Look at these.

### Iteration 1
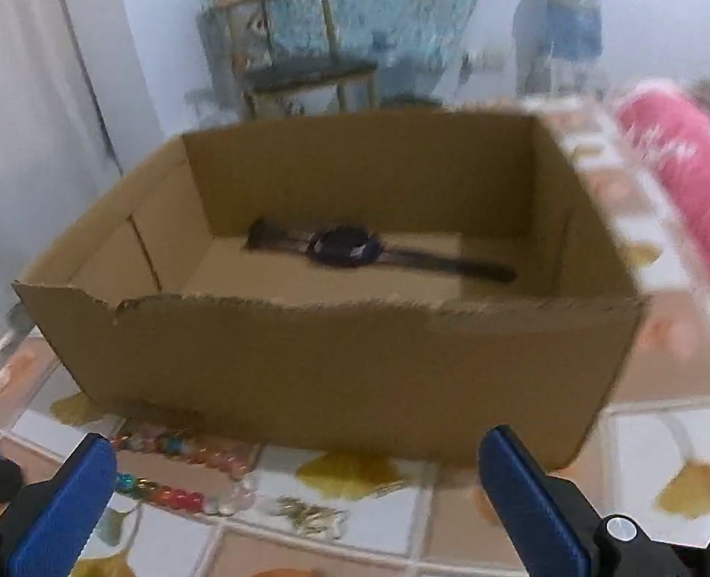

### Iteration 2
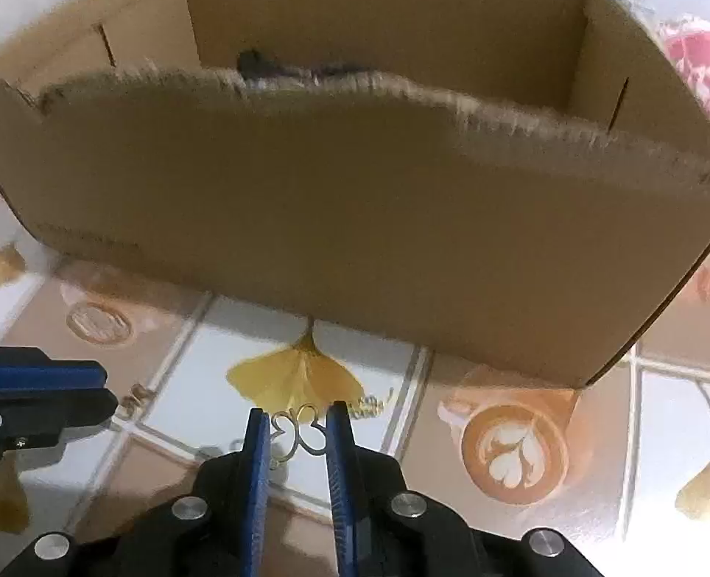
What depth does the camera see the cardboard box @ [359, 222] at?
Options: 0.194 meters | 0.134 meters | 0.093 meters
0.134 meters

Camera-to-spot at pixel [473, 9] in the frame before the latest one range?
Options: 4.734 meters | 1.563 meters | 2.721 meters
1.563 meters

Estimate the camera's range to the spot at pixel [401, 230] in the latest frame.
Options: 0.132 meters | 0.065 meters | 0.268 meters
0.132 meters

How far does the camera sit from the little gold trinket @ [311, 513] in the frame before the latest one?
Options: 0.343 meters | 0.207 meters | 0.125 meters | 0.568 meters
0.207 meters

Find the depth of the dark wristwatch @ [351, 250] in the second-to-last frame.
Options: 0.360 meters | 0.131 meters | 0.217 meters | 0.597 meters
0.360 meters

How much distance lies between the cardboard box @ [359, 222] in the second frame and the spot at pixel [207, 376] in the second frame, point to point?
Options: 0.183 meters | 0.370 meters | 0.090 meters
0.090 meters

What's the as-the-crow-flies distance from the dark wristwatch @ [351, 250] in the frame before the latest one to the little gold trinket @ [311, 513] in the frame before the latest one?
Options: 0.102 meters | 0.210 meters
0.210 meters

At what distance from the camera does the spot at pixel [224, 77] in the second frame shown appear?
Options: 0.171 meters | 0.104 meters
0.104 meters

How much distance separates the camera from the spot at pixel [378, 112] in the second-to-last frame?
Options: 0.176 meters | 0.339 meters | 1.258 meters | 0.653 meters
0.339 meters

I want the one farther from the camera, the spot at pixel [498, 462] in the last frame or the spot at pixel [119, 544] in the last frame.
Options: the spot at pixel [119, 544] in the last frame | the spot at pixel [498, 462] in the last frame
the spot at pixel [498, 462] in the last frame

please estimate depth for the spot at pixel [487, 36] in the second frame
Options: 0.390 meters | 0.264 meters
0.264 meters

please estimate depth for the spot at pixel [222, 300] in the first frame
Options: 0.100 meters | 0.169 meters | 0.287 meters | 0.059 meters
0.169 meters

